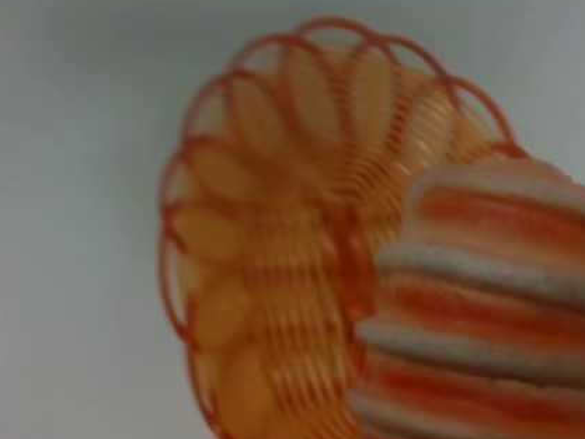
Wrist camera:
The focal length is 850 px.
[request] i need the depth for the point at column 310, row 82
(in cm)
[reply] ~34.1 cm
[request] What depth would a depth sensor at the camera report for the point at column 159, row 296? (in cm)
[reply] ~31.7 cm
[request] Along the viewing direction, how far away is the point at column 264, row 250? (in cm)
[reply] ~31.9 cm
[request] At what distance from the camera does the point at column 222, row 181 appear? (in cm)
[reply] ~32.1 cm
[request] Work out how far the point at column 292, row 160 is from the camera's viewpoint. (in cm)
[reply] ~33.3 cm
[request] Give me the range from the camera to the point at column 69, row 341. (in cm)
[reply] ~31.1 cm
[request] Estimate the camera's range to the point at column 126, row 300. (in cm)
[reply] ~31.7 cm
